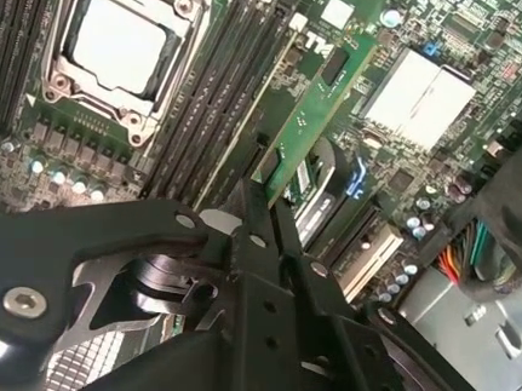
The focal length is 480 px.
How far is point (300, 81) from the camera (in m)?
0.27
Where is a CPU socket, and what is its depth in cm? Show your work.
Pixel: (120, 33)
Edges: (53, 26), (191, 68)
Size in the image = sqrt((191 - 53)**2 + (68 - 26)**2) = 144 px
Physical size ~ 7.7 cm
Distance = focal length * physical size / size in the image = 480 * 7.7 / 144 = 25.7 cm
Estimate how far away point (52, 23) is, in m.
0.26
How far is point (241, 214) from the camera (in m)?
0.14
